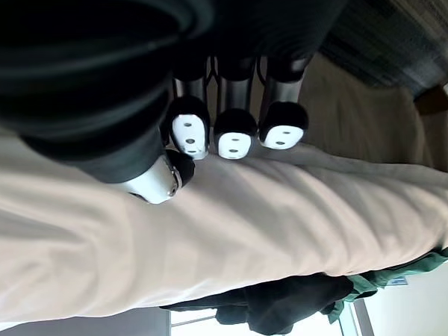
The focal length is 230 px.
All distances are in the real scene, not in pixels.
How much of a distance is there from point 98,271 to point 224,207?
89mm

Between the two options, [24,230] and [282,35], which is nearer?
[282,35]

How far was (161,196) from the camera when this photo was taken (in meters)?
0.10

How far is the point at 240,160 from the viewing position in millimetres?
192

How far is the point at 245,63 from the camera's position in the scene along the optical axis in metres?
0.09

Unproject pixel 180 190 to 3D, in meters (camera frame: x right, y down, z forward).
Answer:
(-0.029, 0.015, 0.149)

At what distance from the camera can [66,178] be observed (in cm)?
12.0

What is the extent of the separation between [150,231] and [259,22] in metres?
0.13

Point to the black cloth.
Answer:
(279, 305)

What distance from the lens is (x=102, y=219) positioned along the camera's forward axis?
0.13 meters

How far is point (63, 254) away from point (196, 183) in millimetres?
88

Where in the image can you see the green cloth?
(399, 271)

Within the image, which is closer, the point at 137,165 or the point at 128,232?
the point at 137,165

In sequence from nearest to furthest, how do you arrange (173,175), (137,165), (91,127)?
(91,127), (137,165), (173,175)

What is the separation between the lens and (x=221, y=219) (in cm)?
16.2

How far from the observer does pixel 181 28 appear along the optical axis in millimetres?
55

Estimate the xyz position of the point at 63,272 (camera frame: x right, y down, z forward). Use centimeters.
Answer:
(-9.0, 5.8, 11.9)

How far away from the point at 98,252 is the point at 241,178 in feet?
0.38

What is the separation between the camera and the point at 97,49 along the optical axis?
4.5cm
